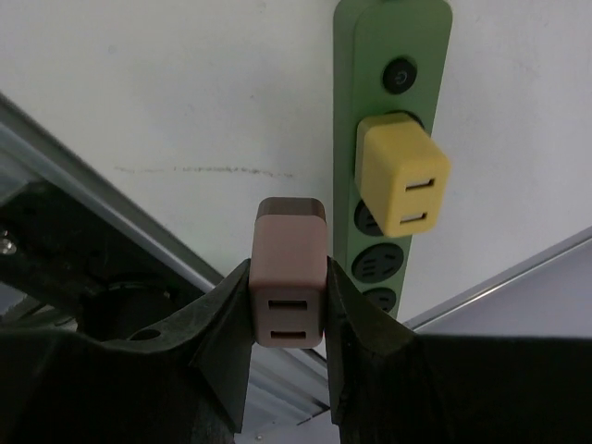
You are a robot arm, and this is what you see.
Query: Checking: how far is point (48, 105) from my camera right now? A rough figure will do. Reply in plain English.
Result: Point (48, 105) appears at a camera distance of 17 centimetres.
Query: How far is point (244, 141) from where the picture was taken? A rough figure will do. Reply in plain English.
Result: The z-distance from the camera to point (244, 141) is 21 centimetres.
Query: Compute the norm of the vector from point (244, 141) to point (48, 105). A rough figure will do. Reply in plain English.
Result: The 3D distance between point (244, 141) and point (48, 105) comes to 10 centimetres.
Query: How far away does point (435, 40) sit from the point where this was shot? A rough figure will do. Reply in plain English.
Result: Measured from the camera, point (435, 40) is 16 centimetres away.
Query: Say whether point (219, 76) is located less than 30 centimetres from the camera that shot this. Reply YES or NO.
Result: YES
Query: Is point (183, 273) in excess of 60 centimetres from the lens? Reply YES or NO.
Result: NO
